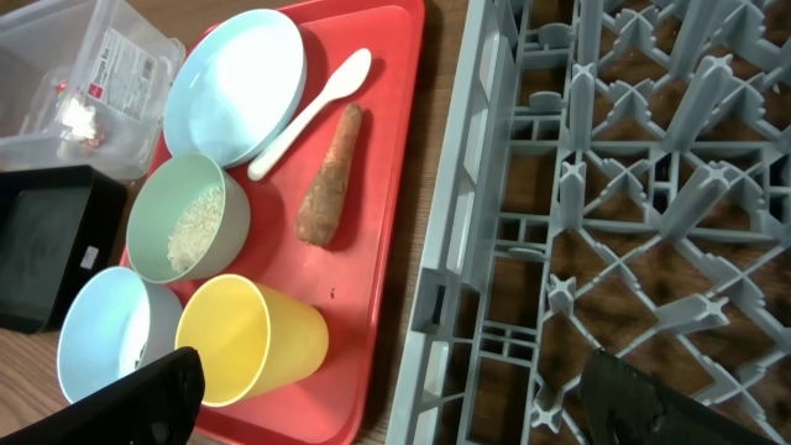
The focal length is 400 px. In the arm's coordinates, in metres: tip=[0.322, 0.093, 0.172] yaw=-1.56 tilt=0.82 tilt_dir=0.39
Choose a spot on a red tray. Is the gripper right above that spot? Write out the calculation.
Red tray: at (396, 148)
Spot straight below the gripper: (493, 360)
Error right in the picture ≈ -0.063 m
Error up in the picture ≈ 0.155 m
Picture right, in the arm's axes = (cos(yaw), sin(yaw)) = (cos(-1.56), sin(-1.56)) = (0.011, -1.000)
Picture up, in the arm's axes = (-sin(yaw), cos(yaw)) = (1.000, 0.011)
Move = error right · picture right + error up · picture up = -0.063 · (0.011, -1.000) + 0.155 · (1.000, 0.011) = (0.154, 0.065) m
Goal = tip + move = (0.322, 0.093) + (0.154, 0.065) = (0.476, 0.158) m
Length of the move = √(0.154² + 0.065²) = 0.167 m
Lined up (within 0.02 m)? 0.167 ≥ 0.02, so no
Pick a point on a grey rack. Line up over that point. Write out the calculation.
Grey rack: at (643, 186)
Spot straight below the gripper: (493, 360)
Error right in the picture ≈ 0.094 m
Error up in the picture ≈ 0.098 m
Picture right, in the arm's axes = (cos(yaw), sin(yaw)) = (cos(-1.56), sin(-1.56)) = (0.011, -1.000)
Picture up, in the arm's axes = (-sin(yaw), cos(yaw)) = (1.000, 0.011)
Move = error right · picture right + error up · picture up = 0.094 · (0.011, -1.000) + 0.098 · (1.000, 0.011) = (0.099, -0.093) m
Goal = tip + move = (0.322, 0.093) + (0.099, -0.093) = (0.421, 0.000) m
Length of the move = √(0.099² + (-0.093)²) = 0.136 m
Lined up to begin with (within 0.02 m)? 0.136 ≥ 0.02, so no
